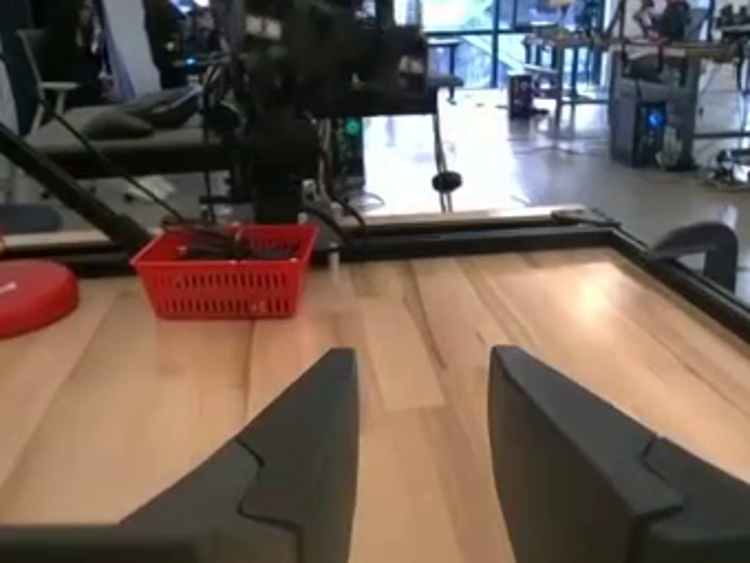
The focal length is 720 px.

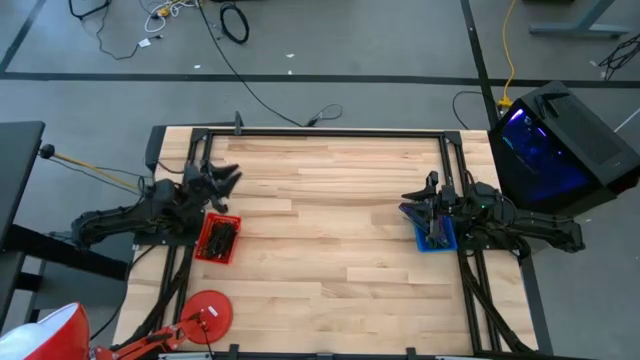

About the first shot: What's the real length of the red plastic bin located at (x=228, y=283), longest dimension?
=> 0.143 m
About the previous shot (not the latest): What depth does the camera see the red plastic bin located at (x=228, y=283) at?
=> 0.607 m
